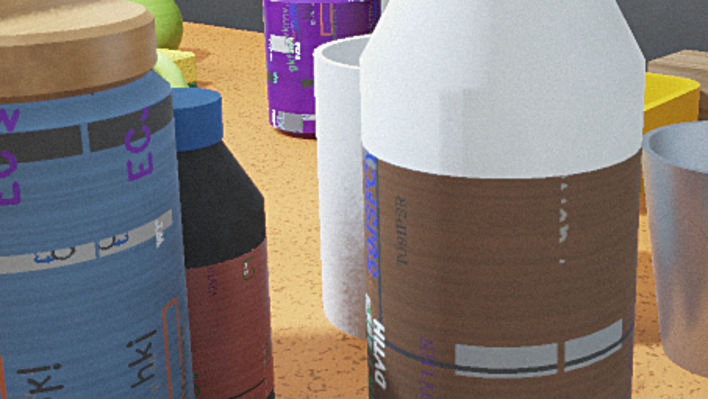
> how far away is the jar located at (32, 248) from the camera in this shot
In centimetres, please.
The depth is 24.6 cm.
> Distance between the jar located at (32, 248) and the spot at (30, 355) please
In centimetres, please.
I'd say 2.6 cm.
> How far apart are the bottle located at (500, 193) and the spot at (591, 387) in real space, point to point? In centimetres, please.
My estimate is 5.5 cm.
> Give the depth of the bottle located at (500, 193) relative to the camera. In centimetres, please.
Around 22.9 cm.
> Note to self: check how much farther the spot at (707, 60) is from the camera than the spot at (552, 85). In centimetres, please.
Around 44.4 cm, I think.
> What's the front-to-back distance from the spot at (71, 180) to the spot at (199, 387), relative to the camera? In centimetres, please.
9.2 cm.
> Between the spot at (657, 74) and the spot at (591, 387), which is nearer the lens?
The spot at (591, 387) is closest.
